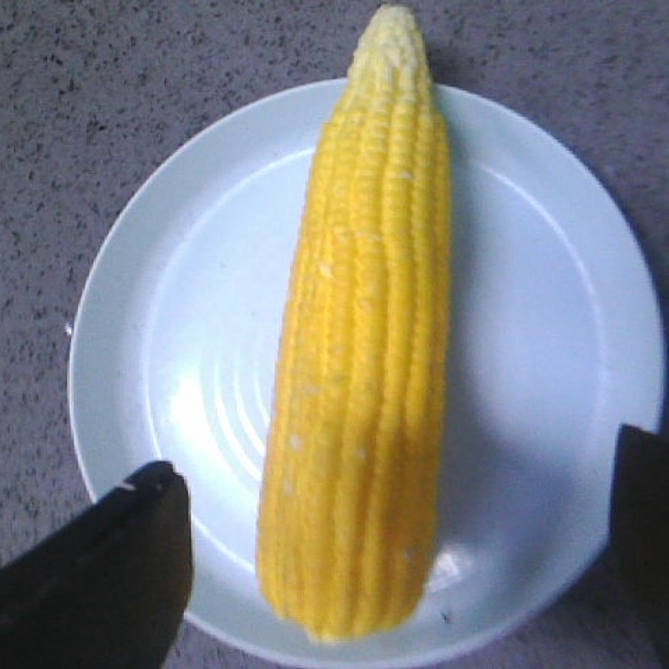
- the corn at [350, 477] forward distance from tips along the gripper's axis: 6 cm.
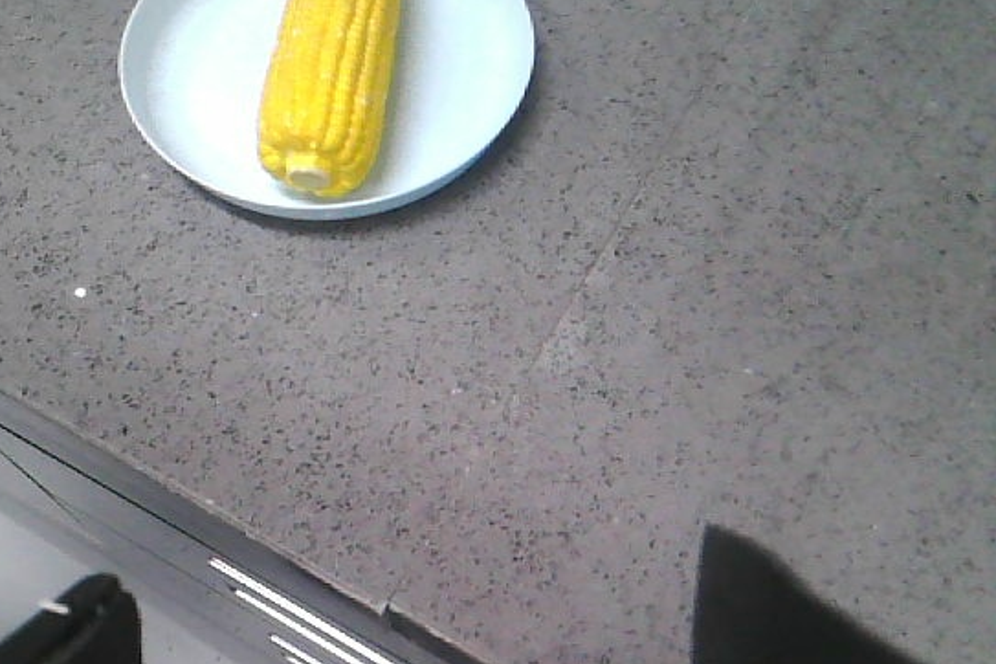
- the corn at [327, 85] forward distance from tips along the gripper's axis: 28 cm.
